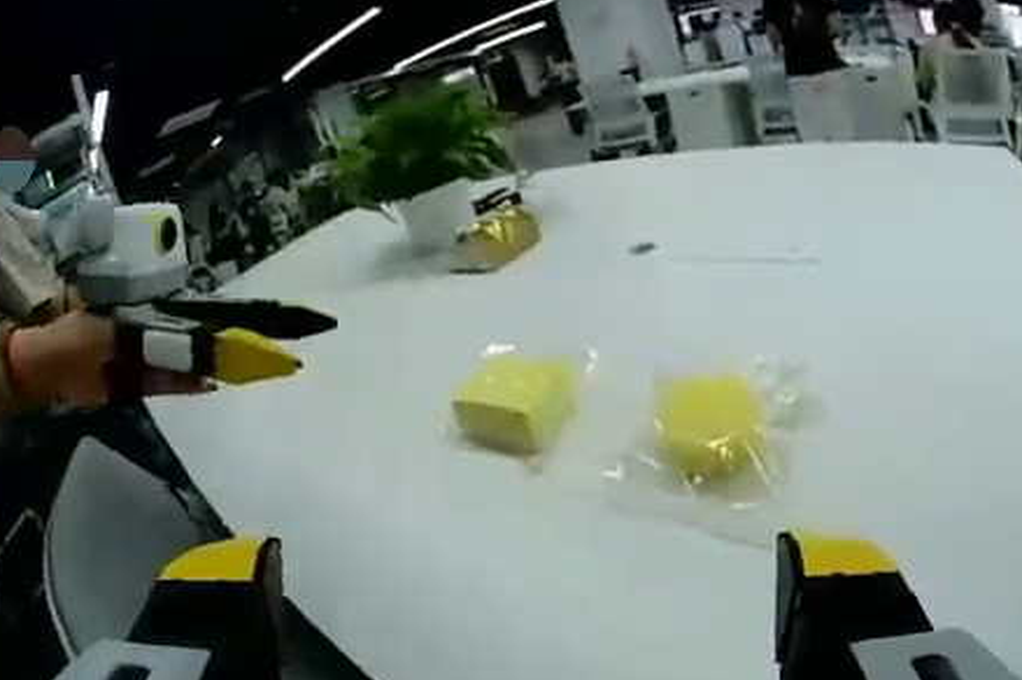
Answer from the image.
Looking through the camera, the potted plant at (417, 154) is about 0.848 m away.
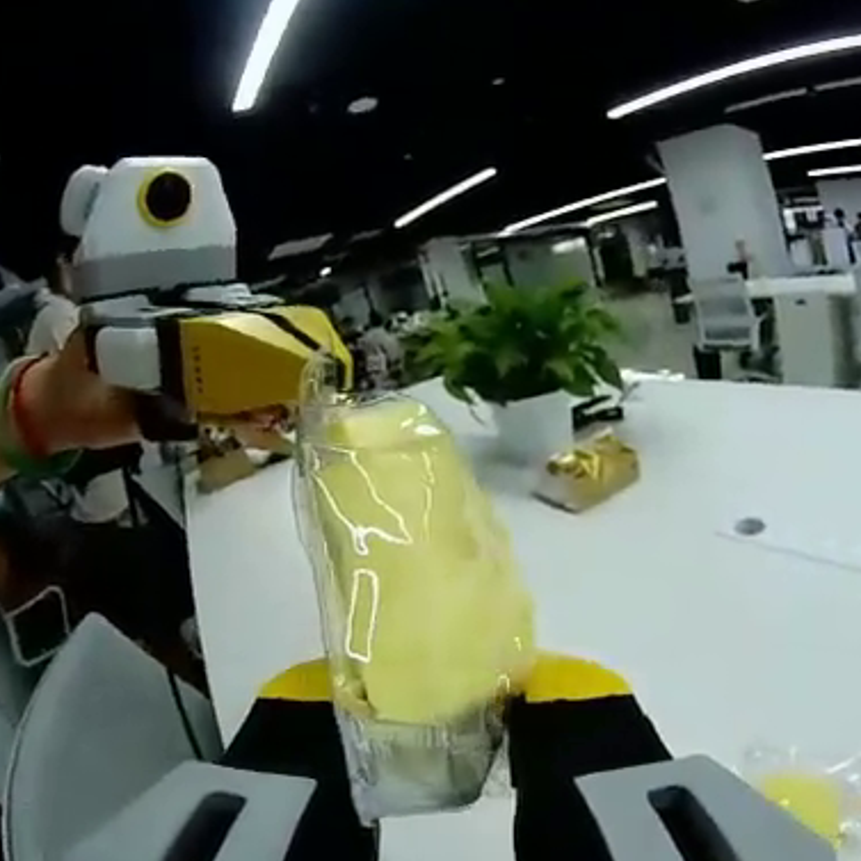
Looking through the camera, the pale yellow silicone block at (403, 576) is about 0.092 m away.
